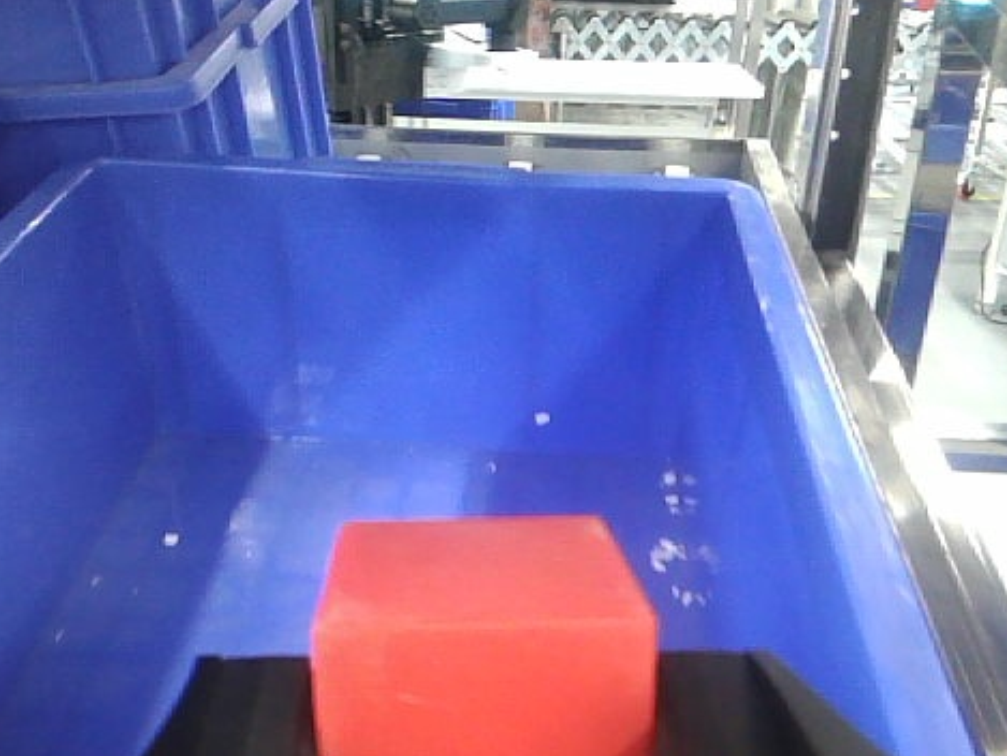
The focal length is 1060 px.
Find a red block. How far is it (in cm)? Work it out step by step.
Position in the image: (486, 711)
Endpoints: (314, 724), (653, 714)
Span in pixels = sqrt((653 - 314)^2 + (724 - 714)^2) = 339 px
Actual span: about 3.4 cm
Distance = focal length * actual span / span in pixels = 1060 * 3.4 / 339 = 10.6 cm
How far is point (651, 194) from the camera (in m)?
0.534
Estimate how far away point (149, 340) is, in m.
0.598
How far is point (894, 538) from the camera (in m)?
0.312
